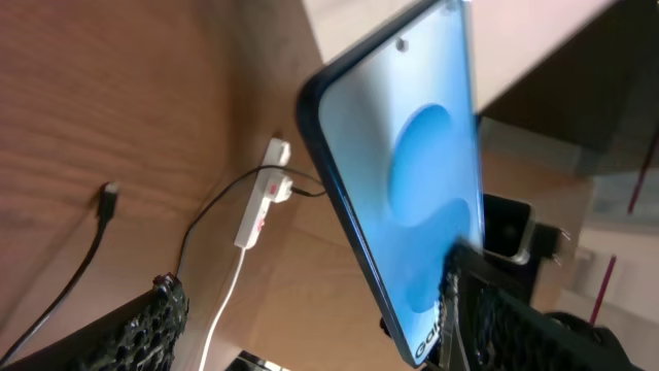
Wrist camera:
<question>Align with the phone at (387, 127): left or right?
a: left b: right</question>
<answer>b: right</answer>
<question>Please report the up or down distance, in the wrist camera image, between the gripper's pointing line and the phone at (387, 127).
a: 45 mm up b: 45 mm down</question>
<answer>a: 45 mm up</answer>
